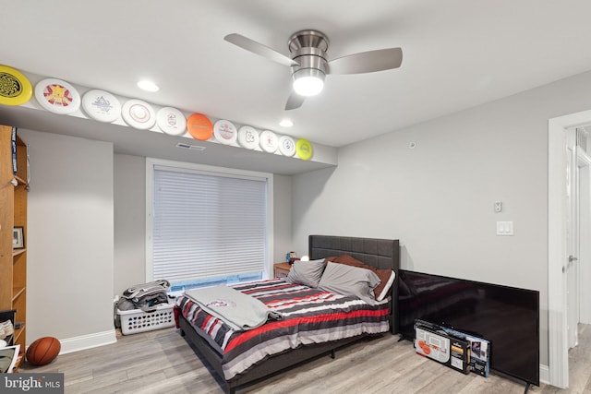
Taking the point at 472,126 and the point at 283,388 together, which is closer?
the point at 283,388

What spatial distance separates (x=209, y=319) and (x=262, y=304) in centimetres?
51

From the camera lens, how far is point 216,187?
15.5 feet

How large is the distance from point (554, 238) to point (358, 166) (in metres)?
2.37

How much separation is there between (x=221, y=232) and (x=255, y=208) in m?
0.77

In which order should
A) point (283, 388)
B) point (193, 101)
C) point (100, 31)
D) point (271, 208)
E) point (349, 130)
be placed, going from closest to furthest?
1. point (100, 31)
2. point (283, 388)
3. point (193, 101)
4. point (349, 130)
5. point (271, 208)

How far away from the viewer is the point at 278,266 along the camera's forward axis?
4.99 meters

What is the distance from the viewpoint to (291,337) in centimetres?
252

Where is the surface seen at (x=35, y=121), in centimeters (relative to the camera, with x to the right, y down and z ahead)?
(-238, -69, 258)

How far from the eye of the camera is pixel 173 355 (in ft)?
9.59

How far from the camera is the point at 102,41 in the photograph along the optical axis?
6.24ft

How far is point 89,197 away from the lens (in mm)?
3105

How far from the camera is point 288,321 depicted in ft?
8.41

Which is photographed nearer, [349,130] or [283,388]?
[283,388]

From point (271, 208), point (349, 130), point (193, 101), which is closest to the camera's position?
point (193, 101)

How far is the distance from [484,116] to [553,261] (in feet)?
4.92

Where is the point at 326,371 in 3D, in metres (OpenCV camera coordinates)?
(0.29, 1.61, 2.61)

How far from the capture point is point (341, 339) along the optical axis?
9.36ft

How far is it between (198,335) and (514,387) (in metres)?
2.85

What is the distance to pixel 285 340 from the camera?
248cm

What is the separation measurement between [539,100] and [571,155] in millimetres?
910

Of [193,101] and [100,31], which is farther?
[193,101]

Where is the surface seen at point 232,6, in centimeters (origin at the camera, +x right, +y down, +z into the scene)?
(-36, -108, 161)
